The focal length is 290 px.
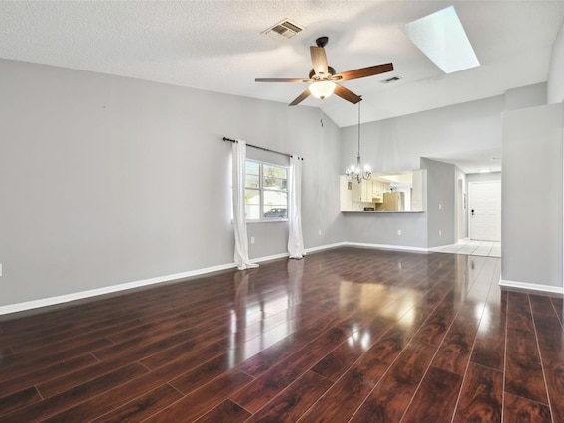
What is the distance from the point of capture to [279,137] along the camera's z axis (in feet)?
20.0

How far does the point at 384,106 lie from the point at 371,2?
4223 mm

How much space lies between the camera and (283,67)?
13.7ft

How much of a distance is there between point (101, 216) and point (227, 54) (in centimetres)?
255

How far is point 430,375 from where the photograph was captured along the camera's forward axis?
1.81 m

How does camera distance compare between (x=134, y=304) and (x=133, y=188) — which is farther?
(x=133, y=188)

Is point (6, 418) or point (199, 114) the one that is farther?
point (199, 114)

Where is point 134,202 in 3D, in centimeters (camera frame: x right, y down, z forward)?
(-198, -12, 397)

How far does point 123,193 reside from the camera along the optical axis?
386 cm

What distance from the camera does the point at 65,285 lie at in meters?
3.40

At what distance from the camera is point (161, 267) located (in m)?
4.26

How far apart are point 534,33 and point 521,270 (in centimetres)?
311

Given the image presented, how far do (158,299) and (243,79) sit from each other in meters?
3.35

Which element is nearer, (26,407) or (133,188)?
(26,407)

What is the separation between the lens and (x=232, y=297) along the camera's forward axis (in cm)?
351

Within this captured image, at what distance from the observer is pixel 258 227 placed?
18.7ft

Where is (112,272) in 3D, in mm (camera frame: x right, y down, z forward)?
(-2161, 782, 3776)

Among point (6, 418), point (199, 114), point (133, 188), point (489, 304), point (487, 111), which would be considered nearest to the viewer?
point (6, 418)

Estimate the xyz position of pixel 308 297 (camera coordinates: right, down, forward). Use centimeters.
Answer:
(31, 102, 347)

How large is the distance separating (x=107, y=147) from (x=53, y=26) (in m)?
1.37

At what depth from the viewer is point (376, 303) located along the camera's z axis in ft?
10.5

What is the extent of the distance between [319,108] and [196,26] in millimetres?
4694

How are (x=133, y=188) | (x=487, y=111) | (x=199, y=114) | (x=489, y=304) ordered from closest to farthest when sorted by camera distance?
(x=489, y=304), (x=133, y=188), (x=199, y=114), (x=487, y=111)
